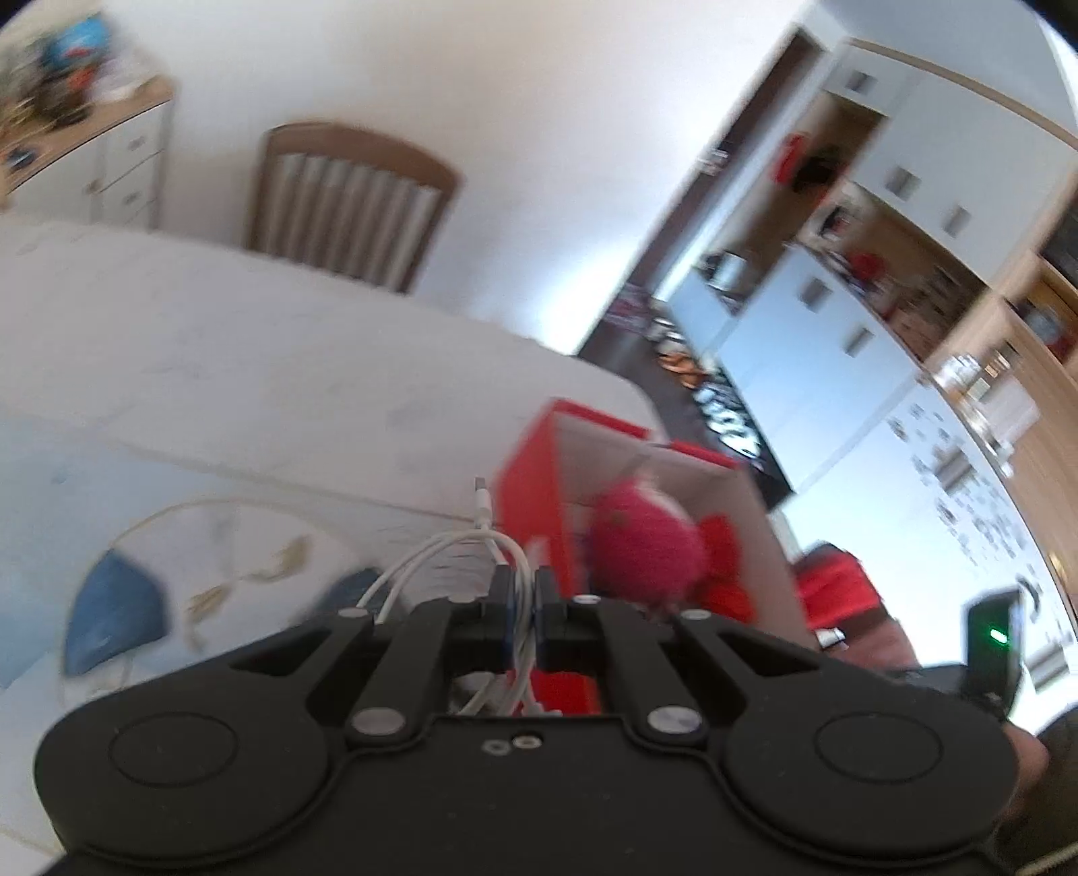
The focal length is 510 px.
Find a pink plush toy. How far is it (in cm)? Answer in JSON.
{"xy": [645, 548], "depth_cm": 32.3}
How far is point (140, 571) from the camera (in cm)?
24.1
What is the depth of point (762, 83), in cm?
207.5
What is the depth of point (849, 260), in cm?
205.3
